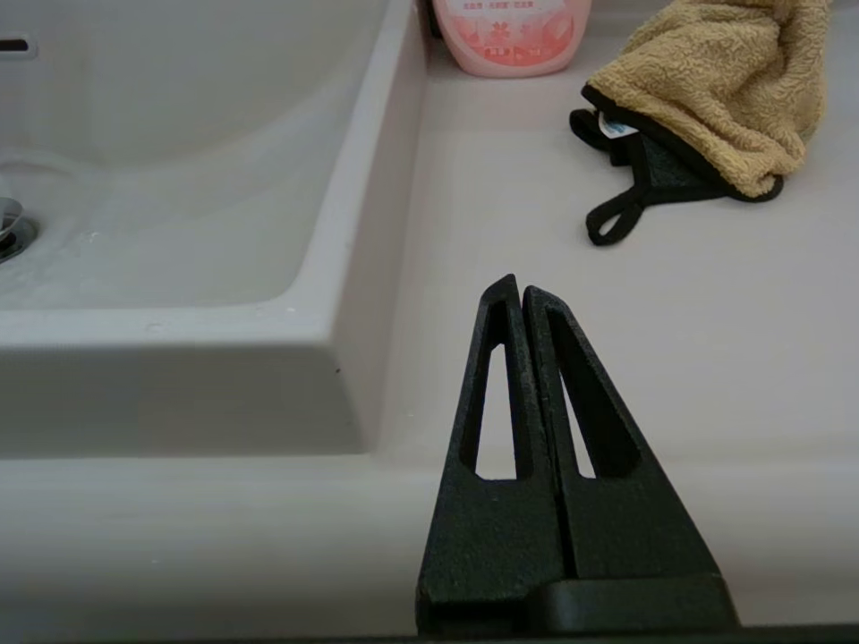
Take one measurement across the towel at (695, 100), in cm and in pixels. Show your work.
Physical size ~ 12.2 cm
Edge pixels: (589, 100), (825, 100)
Size in pixels = 825 - 589 = 236 px
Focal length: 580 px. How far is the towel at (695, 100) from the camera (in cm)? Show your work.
Distance = focal length * physical size / size in pixels = 580 * 12.2 / 236 = 30.0 cm
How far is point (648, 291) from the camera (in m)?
0.265
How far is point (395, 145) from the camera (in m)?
0.294
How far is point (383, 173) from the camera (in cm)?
26.2
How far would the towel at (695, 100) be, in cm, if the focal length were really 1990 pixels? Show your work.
Distance = focal length * physical size / size in pixels = 1990 * 12.2 / 236 = 102.9 cm
